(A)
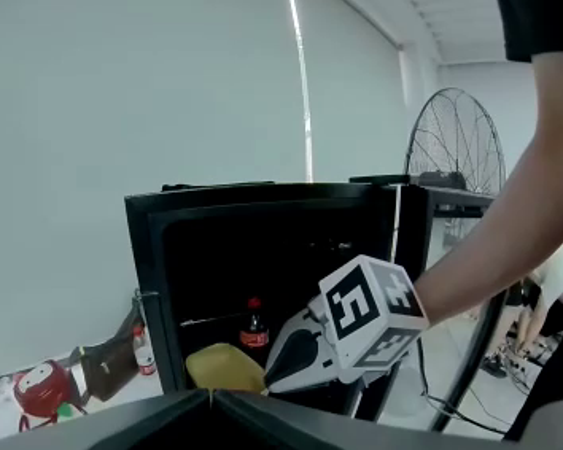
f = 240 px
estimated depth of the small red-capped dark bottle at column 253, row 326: 0.45 m
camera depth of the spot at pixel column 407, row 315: 0.19 m
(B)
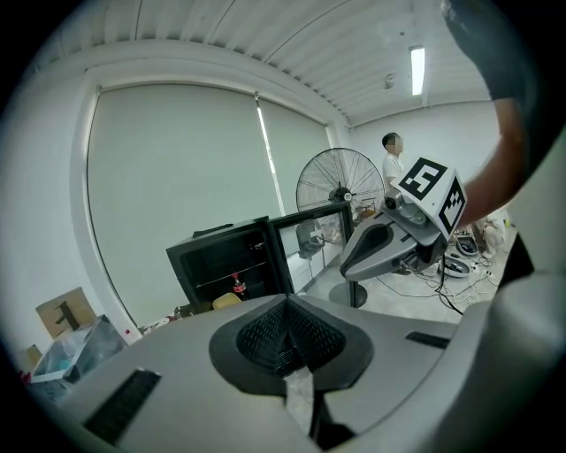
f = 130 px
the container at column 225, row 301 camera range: 0.60 m
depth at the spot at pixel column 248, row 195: 1.30 m
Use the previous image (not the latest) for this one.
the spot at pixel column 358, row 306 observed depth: 0.20 m
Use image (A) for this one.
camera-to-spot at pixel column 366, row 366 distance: 0.20 m
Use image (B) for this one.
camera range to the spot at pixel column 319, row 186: 1.01 m
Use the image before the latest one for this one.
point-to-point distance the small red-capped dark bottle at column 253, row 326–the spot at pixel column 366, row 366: 0.30 m
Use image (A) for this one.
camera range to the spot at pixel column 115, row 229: 0.74 m
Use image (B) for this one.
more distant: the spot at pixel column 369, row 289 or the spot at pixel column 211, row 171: the spot at pixel column 369, row 289
